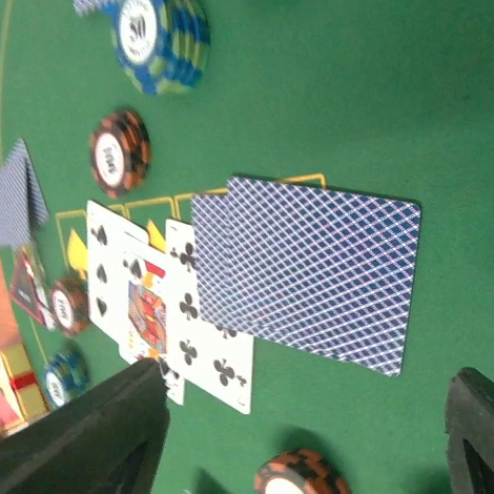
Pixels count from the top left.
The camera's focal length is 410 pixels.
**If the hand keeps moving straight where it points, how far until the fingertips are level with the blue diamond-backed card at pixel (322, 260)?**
6.4 cm.

